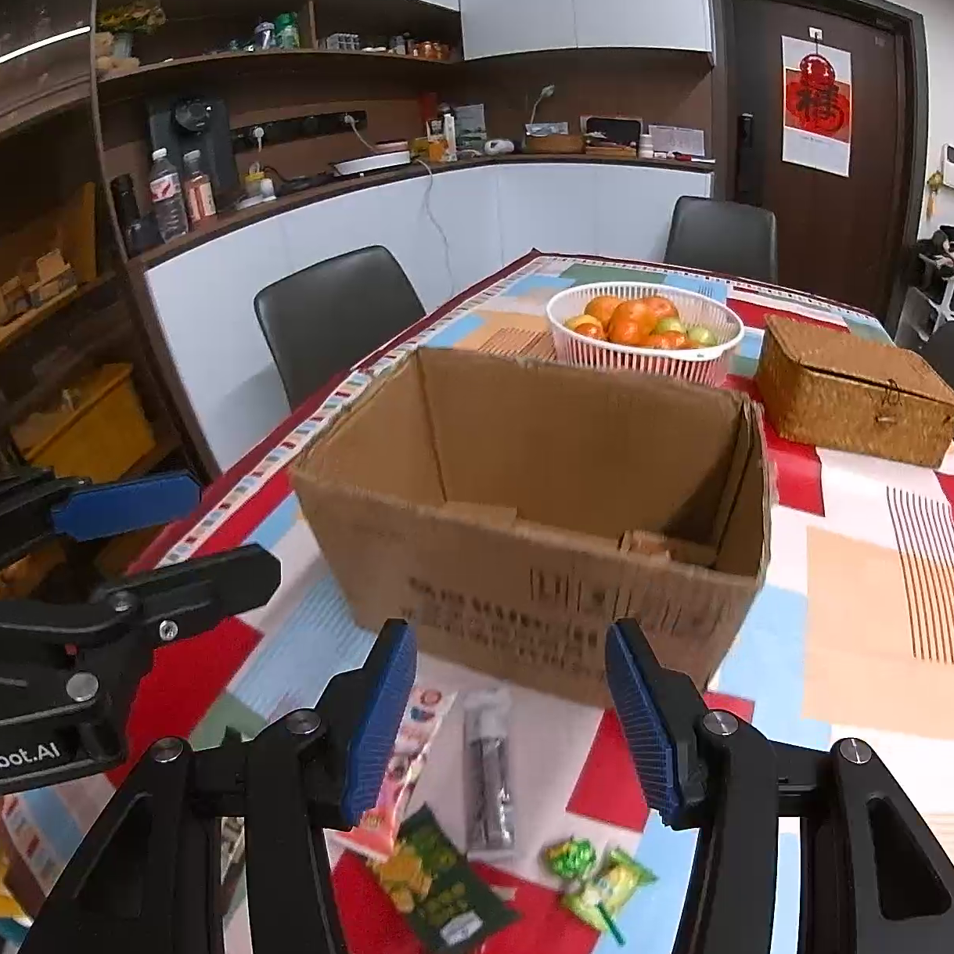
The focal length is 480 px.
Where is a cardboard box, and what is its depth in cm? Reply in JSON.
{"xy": [470, 500], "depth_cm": 41.0}
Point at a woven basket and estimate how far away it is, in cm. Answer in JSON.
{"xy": [836, 390], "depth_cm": 41.8}
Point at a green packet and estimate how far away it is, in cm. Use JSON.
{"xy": [448, 906], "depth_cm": 17.3}
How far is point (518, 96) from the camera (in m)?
1.66
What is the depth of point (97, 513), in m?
0.12
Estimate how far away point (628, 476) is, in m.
0.33
